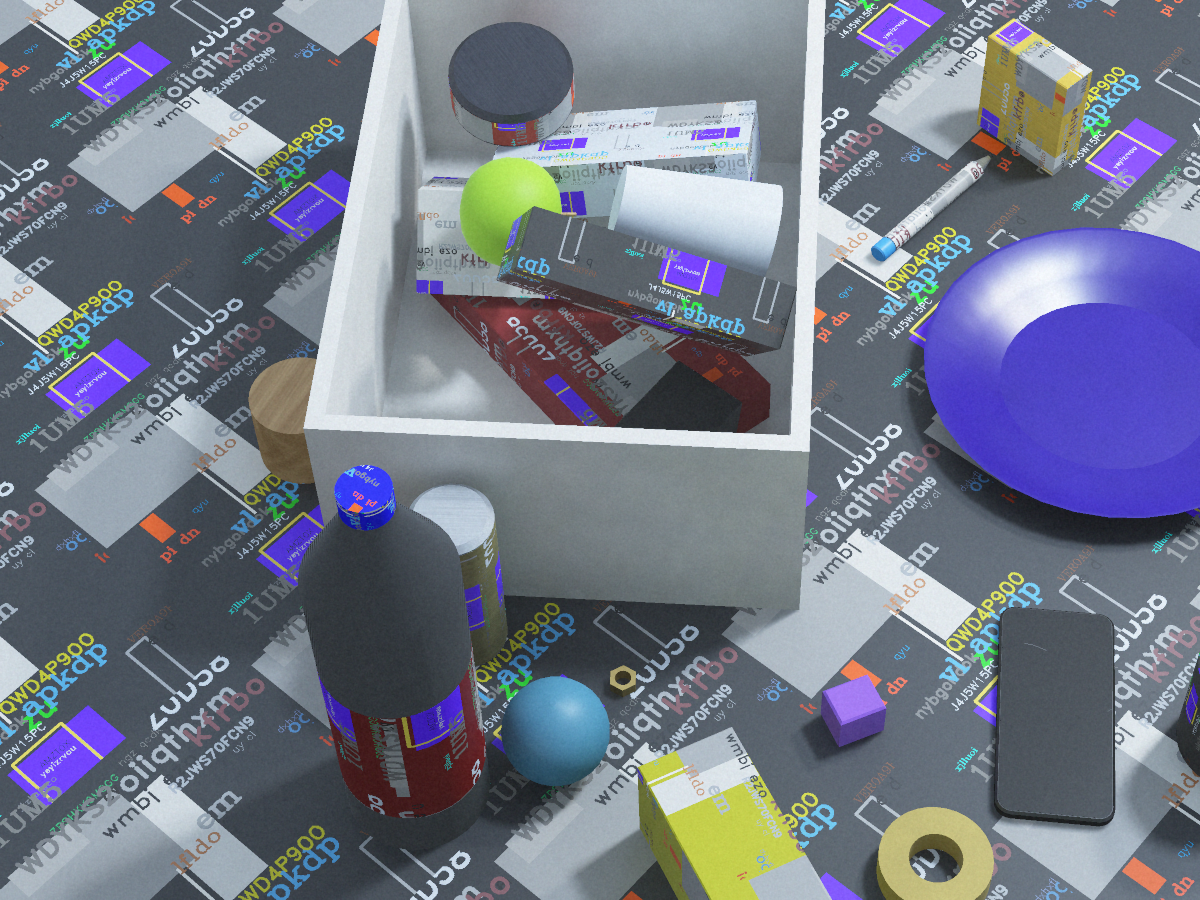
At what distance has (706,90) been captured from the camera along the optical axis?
1.739m

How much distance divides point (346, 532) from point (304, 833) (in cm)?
29.5

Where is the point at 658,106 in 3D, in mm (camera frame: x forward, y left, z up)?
(1756, -42, 248)

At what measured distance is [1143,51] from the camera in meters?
1.854

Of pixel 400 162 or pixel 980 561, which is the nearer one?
pixel 980 561

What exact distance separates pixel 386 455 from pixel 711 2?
0.426 metres

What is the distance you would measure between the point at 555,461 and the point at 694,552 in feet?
0.400

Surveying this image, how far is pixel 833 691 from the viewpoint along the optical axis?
4.892 ft

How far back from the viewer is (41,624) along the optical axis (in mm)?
1573

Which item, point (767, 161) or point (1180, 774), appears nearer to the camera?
point (1180, 774)

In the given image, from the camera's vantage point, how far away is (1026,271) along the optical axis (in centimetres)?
170.6

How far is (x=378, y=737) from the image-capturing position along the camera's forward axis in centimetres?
136.2

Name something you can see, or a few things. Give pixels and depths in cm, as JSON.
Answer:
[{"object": "marker", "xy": [929, 209], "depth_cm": 174.8}, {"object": "phone", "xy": [1055, 717], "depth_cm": 149.9}]

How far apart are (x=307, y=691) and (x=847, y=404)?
417 mm

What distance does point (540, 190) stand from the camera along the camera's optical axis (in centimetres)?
157.5

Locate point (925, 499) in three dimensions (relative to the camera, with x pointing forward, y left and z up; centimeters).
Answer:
(161.1, -21.5, -3.3)

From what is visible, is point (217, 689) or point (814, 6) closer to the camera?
point (217, 689)

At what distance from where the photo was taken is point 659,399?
5.151ft
